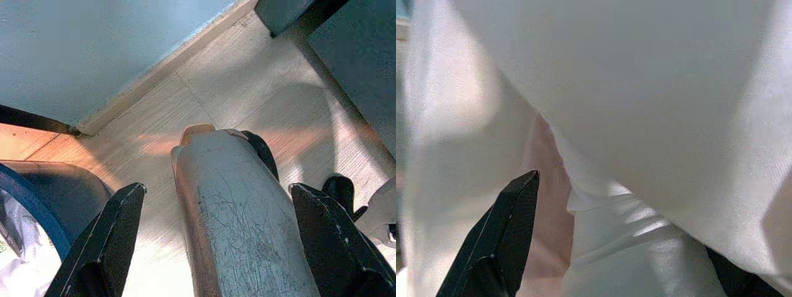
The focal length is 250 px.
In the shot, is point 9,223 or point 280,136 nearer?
point 9,223

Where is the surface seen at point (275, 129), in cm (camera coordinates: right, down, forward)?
(17.2, -4.2, 57.8)

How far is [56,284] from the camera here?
0.203 ft

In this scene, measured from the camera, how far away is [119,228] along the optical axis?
0.269 ft

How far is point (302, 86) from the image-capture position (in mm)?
596

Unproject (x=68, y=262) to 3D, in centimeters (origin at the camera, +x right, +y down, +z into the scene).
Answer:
(-3.6, 3.1, 6.8)

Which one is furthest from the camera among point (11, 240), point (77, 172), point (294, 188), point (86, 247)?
point (77, 172)

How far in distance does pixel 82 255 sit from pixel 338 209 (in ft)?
0.269

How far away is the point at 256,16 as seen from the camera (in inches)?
23.01

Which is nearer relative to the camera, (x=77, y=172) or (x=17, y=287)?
(x=17, y=287)

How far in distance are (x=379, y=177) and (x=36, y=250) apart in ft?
2.325

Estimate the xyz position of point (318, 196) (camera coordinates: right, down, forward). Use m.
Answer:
(0.044, 0.018, 0.094)

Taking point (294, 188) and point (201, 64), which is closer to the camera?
point (294, 188)

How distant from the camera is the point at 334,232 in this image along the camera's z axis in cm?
7.9

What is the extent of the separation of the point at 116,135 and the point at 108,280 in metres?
0.518

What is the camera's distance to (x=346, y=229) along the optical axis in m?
0.078

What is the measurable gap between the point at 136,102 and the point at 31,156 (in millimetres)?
259

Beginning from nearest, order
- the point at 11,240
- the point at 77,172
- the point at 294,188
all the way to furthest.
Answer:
the point at 294,188 < the point at 11,240 < the point at 77,172

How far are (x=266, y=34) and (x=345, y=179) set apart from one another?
381mm

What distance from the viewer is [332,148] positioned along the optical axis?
1.944 feet

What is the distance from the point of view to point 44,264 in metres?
0.344

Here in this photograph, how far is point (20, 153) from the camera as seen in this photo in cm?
54.9

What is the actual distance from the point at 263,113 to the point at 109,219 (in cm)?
53.8
